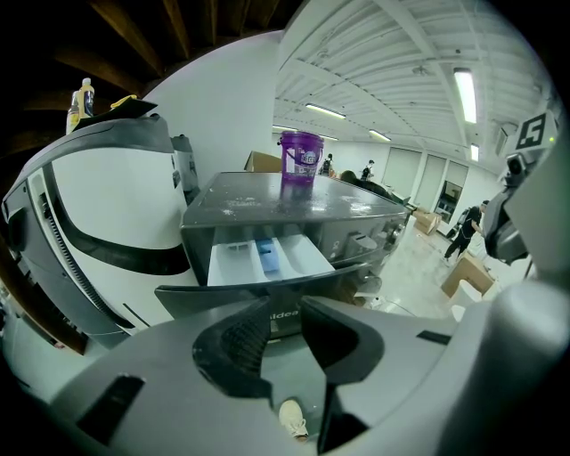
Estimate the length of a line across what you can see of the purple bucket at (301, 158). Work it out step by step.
Actual size ≈ 15.2 cm
Edges: (281, 158), (320, 158)
Size in the image = 320 − 281 = 39 px
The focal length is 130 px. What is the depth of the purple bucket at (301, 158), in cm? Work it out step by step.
Depth = focal length × actual size / size in the image = 130 × 15.2 / 39 = 50.7 cm
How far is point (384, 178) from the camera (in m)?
4.389
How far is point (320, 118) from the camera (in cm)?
352.4
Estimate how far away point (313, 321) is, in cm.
7.9
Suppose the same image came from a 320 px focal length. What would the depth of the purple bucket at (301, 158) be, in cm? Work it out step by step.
Depth = focal length × actual size / size in the image = 320 × 15.2 / 39 = 124.7 cm
